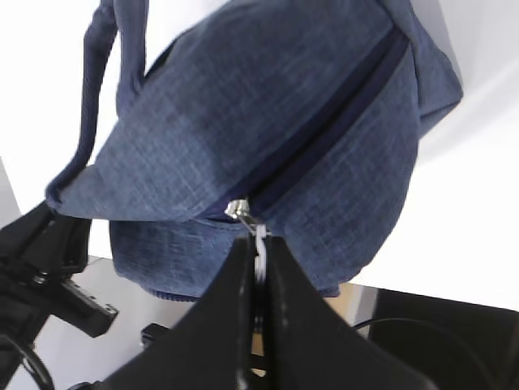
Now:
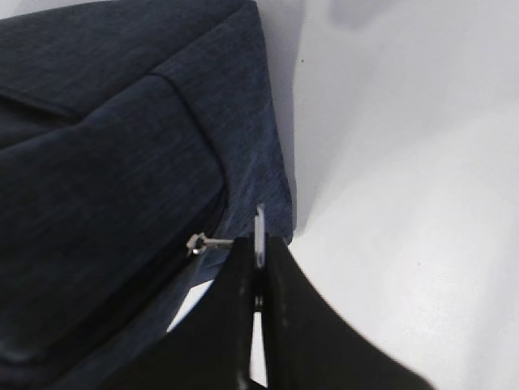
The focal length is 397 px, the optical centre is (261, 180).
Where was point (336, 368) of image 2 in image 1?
on the gripper
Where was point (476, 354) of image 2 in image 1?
out of view
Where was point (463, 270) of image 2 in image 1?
[485, 116]
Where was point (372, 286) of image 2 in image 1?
[428, 163]
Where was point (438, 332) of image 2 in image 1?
[490, 177]
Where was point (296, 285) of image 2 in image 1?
on the gripper
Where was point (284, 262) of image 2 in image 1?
on the gripper
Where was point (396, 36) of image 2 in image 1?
out of view
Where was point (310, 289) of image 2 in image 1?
on the gripper
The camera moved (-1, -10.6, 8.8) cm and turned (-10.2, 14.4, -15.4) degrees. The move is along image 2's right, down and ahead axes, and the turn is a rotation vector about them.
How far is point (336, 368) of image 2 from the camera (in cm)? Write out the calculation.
Match in image 1: it moves with the camera, so can't triangulate
Depth by eye ≈ 6.0 cm
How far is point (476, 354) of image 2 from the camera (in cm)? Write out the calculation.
Match in image 1: out of view, so can't triangulate
Depth by eye ≈ 21.7 cm
